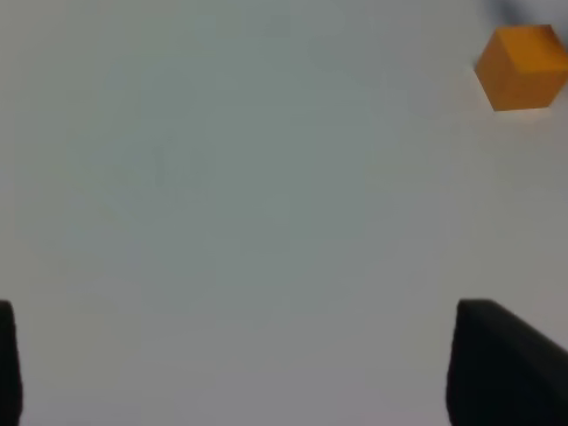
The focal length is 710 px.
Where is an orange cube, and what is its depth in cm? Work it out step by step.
Position in the image: (526, 65)
Edges: (522, 26), (527, 109)
Size in pixels = √((527 - 522)² + (109 - 26)²) = 83 px
Physical size ≈ 4.5 cm
Depth = focal length × physical size / size in pixels = 710 × 4.5 / 83 = 38.5 cm
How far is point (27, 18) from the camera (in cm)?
42.1
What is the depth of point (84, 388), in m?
0.28
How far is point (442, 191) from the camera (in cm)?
34.8
